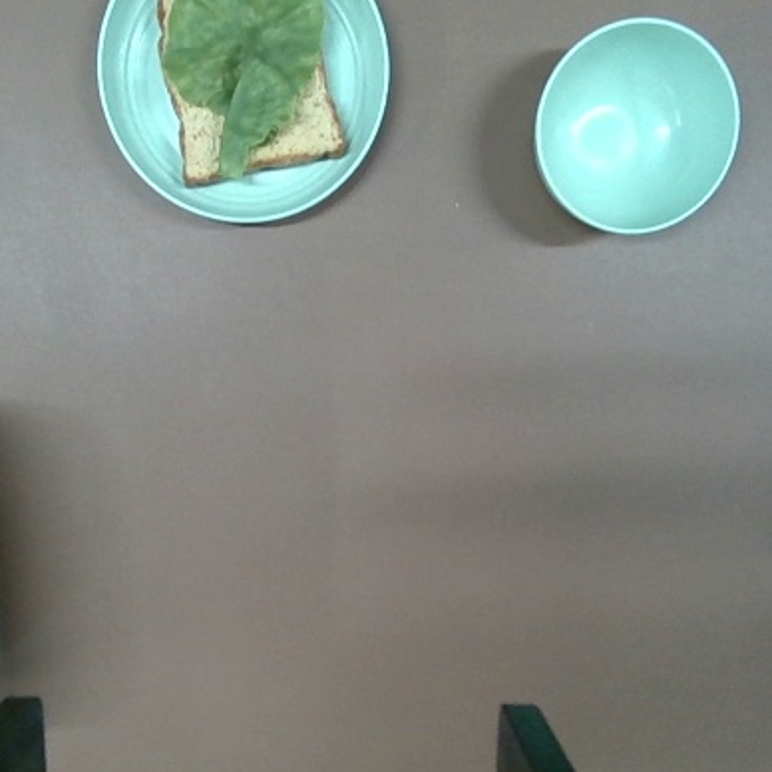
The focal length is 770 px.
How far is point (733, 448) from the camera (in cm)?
60.0
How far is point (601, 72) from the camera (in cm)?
52.4
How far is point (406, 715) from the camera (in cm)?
64.0
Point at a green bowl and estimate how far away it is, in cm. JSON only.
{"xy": [639, 106], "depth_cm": 53.8}
